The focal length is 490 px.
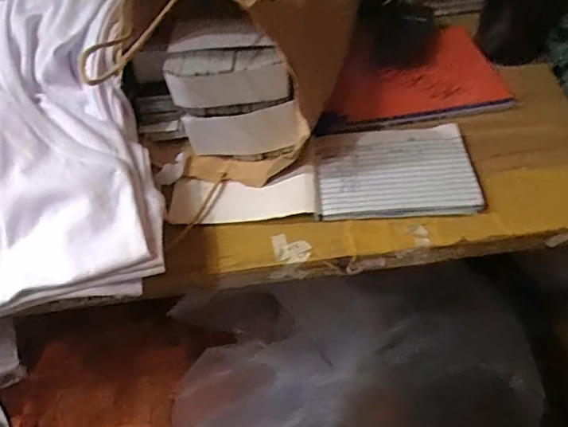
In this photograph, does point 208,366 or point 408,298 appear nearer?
point 408,298

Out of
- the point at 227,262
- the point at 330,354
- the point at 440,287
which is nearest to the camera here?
the point at 227,262

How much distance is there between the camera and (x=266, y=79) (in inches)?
16.44

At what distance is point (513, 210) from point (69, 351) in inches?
45.37

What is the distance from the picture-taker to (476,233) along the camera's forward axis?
425 mm

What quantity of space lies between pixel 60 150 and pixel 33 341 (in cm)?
99.4

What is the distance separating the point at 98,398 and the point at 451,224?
1.091 metres

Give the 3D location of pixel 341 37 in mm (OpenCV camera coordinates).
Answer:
(62, -189, 531)

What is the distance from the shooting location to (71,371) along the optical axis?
124.6 cm

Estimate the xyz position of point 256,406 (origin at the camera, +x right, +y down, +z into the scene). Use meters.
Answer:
(-0.050, 0.355, 0.903)

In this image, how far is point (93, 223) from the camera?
0.372 m

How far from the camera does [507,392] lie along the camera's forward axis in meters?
0.814

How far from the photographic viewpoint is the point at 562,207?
1.415 feet

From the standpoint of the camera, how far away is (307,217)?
438 mm

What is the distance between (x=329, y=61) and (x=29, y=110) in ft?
0.954

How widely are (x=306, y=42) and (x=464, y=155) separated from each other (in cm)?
18.5

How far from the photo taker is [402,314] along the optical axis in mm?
784

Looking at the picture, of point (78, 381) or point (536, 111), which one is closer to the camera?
point (536, 111)

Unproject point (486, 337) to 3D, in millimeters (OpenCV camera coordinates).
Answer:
(326, 199, 790)

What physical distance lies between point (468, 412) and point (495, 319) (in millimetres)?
179

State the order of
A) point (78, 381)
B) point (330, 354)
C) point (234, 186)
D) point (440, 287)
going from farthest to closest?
point (78, 381) → point (330, 354) → point (440, 287) → point (234, 186)

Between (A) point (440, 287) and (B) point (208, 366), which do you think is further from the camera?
(B) point (208, 366)

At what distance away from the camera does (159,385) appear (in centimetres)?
121.6
